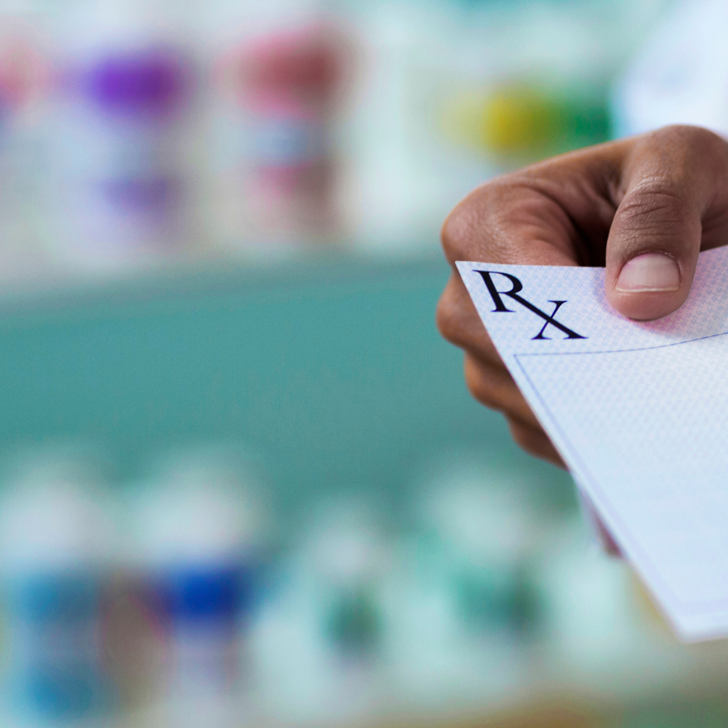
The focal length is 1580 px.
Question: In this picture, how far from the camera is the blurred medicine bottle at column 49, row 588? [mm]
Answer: 650 millimetres

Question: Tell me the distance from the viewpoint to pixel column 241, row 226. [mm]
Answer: 653 millimetres

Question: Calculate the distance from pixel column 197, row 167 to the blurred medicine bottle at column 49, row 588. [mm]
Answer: 184 millimetres

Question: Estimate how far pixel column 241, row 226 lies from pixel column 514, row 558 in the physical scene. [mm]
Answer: 198 millimetres

